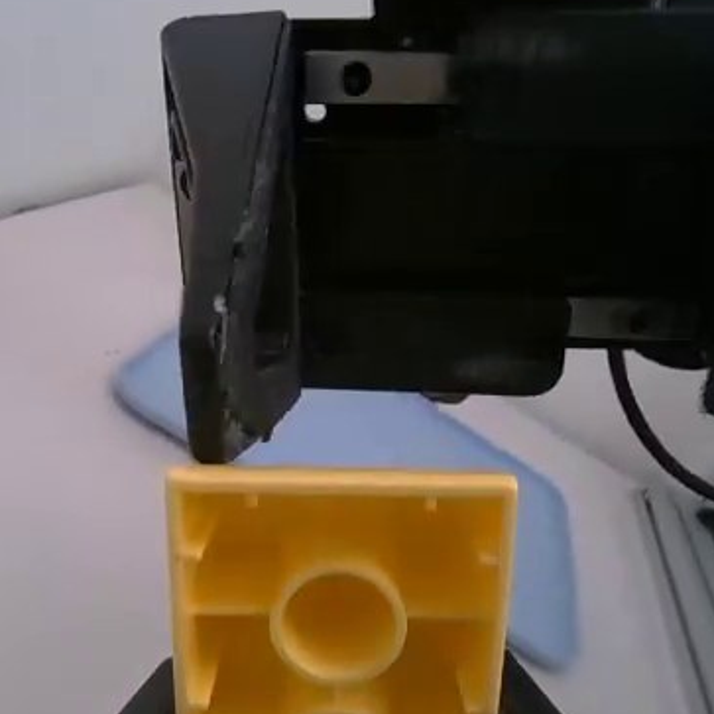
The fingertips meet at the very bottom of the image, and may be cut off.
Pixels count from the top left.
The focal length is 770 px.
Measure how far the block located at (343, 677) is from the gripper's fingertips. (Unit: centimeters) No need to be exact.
2cm
